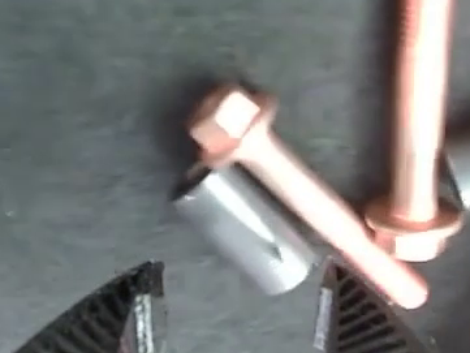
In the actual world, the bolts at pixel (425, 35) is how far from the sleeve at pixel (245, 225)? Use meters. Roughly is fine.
0.06 meters.
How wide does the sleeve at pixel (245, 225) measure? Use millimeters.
20 millimeters.
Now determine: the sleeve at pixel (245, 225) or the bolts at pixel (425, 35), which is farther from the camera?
The sleeve.
